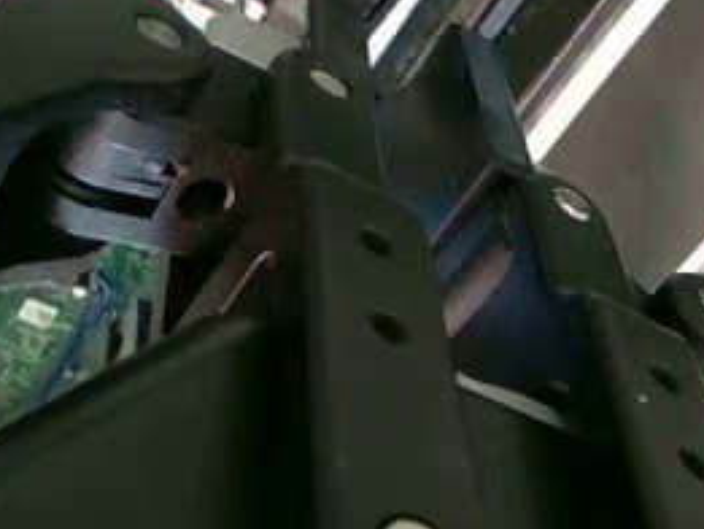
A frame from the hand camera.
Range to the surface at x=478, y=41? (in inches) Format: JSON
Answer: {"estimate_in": 6.2}
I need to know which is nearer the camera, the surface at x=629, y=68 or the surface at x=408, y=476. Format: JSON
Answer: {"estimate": "surface at x=408, y=476"}
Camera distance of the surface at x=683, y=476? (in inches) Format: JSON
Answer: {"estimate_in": 3.5}
